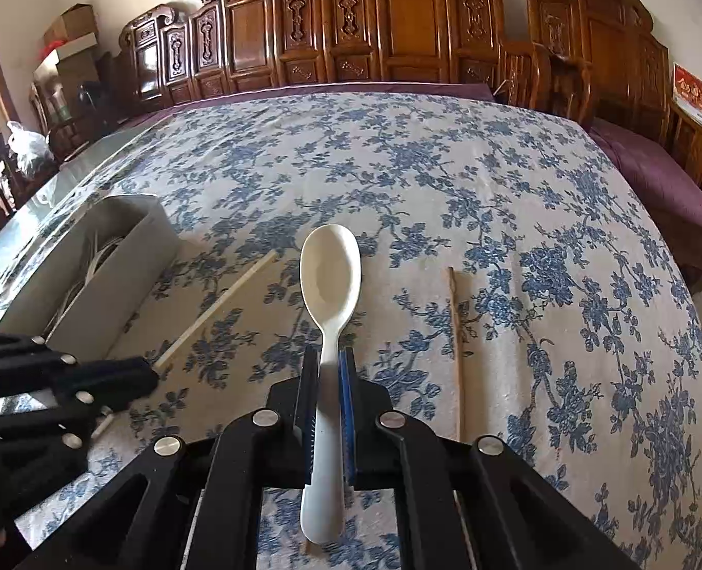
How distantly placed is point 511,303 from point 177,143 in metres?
0.591

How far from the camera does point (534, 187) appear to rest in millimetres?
294

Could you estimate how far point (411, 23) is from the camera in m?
0.864

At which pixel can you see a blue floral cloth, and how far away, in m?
(483, 180), 0.305 m

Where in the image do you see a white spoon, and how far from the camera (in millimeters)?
(329, 272), 166 millimeters

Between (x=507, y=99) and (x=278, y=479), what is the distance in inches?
42.70

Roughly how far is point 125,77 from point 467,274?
2169 mm

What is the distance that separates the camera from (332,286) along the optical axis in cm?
16.2

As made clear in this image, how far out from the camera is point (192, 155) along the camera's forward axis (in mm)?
427

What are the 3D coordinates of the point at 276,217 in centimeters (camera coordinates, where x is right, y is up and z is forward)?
(-6.9, 6.3, 28.5)

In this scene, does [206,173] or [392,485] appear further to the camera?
[206,173]

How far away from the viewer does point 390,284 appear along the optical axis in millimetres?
221

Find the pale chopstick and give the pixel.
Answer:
(222, 303)

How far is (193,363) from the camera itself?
188 millimetres

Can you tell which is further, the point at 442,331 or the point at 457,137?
the point at 457,137

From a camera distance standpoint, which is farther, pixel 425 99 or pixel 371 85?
pixel 371 85

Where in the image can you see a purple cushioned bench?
(658, 180)

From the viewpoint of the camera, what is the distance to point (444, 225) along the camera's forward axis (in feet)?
0.848

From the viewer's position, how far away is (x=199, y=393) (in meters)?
0.173

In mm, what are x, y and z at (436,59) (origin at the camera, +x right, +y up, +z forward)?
(335, 836, 929)

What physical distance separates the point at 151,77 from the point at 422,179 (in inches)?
72.28
